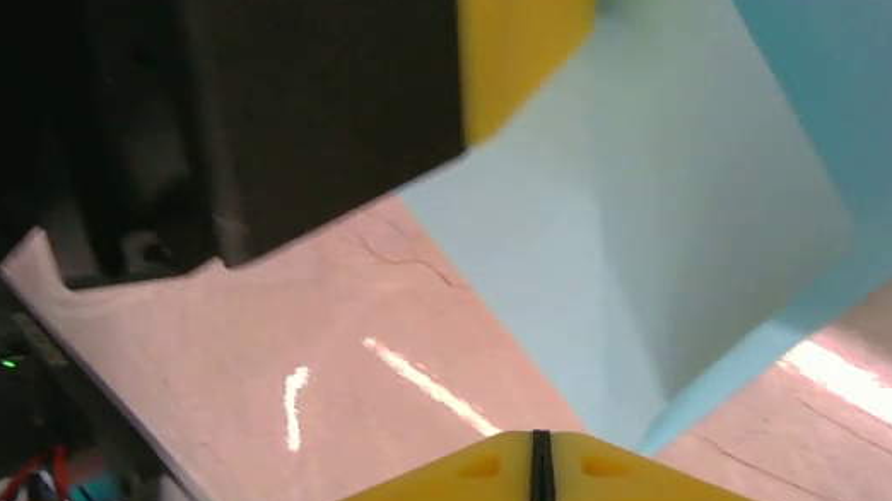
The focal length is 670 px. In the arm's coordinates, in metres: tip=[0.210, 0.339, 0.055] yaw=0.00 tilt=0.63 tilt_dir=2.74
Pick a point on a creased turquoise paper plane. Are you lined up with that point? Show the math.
Creased turquoise paper plane: pixel (655, 206)
Where the gripper would land if it went straight down: (675, 347)
Error right in the image ≈ -0.005 m
Error up in the image ≈ 0.028 m
Image right, in the arm's axes = (cos(yaw), sin(yaw)) = (cos(0.00), sin(0.00)) = (1.000, 0.000)
Image up, in the arm's axes = (-sin(yaw), cos(yaw)) = (0.000, 1.000)
Move = error right × image right + error up × image up = -0.005 × (1.000, 0.000) + 0.028 × (0.000, 1.000) = (-0.005, 0.028) m
New position = tip + move = (0.210, 0.339) + (-0.005, 0.028) = (0.205, 0.367) m
Distance to move = √((-0.005)² + 0.028²) = 0.028 m
Lined up (within 0.02 m)? 0.028 ≥ 0.02, so no
